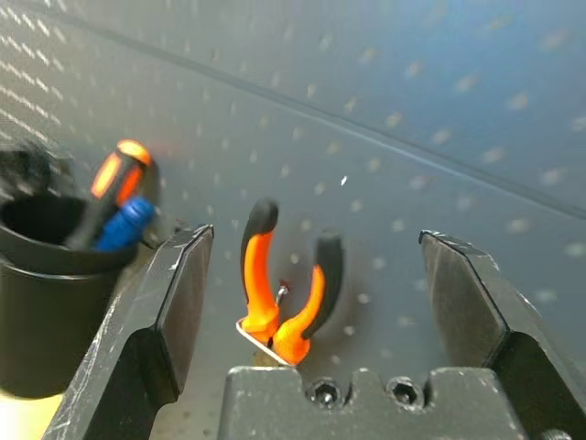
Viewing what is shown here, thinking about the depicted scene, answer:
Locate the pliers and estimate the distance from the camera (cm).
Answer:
(263, 298), 21.5 cm

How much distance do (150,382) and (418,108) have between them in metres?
0.17

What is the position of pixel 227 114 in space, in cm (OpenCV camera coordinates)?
(-4.1, -7.0, 24.4)

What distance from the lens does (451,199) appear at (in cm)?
18.0

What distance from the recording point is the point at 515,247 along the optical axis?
16.9cm

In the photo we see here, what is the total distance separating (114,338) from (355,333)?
0.567 ft

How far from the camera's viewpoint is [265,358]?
23.7 centimetres

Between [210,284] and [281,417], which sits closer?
[281,417]

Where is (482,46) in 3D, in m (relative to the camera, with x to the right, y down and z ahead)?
(0.088, -0.078, 0.163)

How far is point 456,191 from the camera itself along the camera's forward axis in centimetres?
17.8

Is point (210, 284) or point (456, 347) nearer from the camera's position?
point (456, 347)

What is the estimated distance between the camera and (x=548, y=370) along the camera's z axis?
70 mm

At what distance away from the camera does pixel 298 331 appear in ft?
0.67

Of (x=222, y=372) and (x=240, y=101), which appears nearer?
(x=240, y=101)

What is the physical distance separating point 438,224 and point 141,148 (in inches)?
8.57

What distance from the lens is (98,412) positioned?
0.06m

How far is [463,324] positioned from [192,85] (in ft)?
0.76

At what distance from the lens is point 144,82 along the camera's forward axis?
0.28 meters
